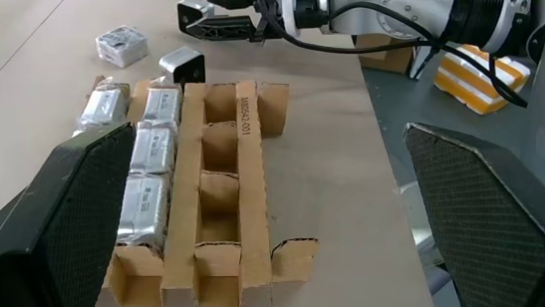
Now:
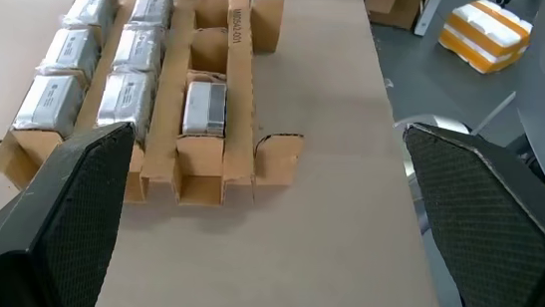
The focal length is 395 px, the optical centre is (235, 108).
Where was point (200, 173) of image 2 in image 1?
[217, 274]
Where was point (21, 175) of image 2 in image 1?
hidden
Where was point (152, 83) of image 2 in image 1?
[168, 185]
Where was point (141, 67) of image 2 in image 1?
[157, 170]
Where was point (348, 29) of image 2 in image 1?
[350, 109]
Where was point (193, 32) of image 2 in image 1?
[204, 126]
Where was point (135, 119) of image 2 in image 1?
[153, 228]
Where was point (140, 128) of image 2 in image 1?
[159, 236]
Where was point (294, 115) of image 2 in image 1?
[305, 204]
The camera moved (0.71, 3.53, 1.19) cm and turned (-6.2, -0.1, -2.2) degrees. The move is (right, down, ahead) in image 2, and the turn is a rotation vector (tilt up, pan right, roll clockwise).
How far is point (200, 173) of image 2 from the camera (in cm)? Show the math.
Same point in image 1: (217, 274)
Lens distortion: small
Corrected for the turn = (217, 274) rotated by (6.2, 0.1, 2.2) degrees = (213, 225)
Disparity in y = 225 - 173 = 52 px
Pixels from centre = 225 - 108 = 117 px
Depth = (focal length * move down - pixels from centre * move ahead) / disparity = (395 * 3.53 - 117 * 1.19) / 52 = (1394.35 - 139.23) / 52 = 1255.12 / 52 = 24.1 cm
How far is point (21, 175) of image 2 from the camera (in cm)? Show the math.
Same point in image 1: hidden, so can't triangulate
Estimated depth ~ 22.3 cm
